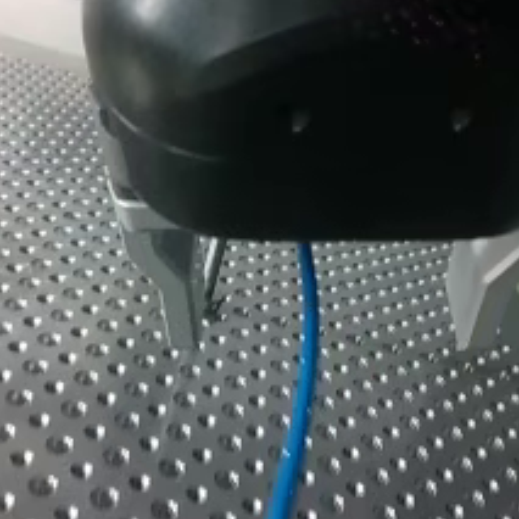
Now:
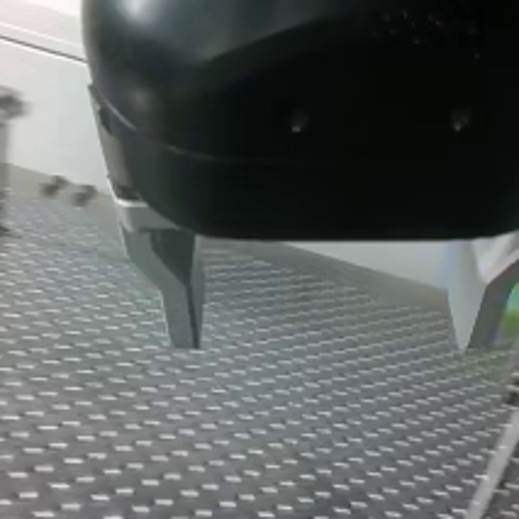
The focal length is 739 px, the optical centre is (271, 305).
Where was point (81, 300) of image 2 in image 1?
out of view
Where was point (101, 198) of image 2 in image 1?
out of view
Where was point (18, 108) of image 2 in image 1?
out of view
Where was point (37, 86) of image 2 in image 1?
out of view
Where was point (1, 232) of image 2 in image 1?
out of view
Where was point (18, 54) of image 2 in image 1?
out of view
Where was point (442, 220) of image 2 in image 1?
on the gripper
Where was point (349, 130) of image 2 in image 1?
on the gripper
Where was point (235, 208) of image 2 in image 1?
on the gripper
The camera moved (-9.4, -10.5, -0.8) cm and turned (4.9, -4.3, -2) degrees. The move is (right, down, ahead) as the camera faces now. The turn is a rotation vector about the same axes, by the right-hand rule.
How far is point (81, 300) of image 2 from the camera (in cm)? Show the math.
Same point in image 1: out of view, so can't triangulate
Depth by eye: about 53.1 cm
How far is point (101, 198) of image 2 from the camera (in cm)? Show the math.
Same point in image 1: out of view, so can't triangulate
Depth by eye: about 72.3 cm
